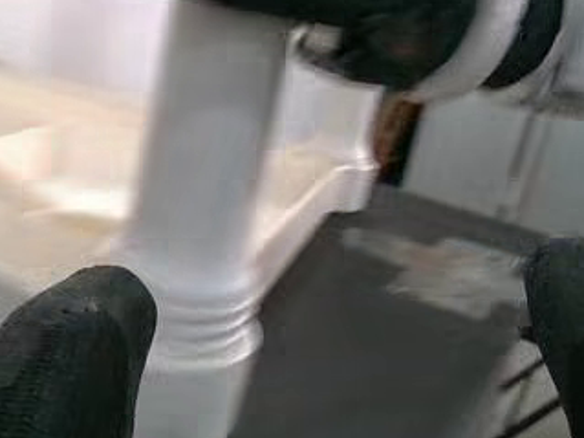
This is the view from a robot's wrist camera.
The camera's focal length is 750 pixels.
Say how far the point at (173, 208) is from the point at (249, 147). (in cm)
3.3
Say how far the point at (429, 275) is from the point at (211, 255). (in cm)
28.4
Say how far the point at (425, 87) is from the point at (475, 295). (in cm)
28.3
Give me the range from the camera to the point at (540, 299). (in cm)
9.8
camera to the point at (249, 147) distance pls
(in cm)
24.9
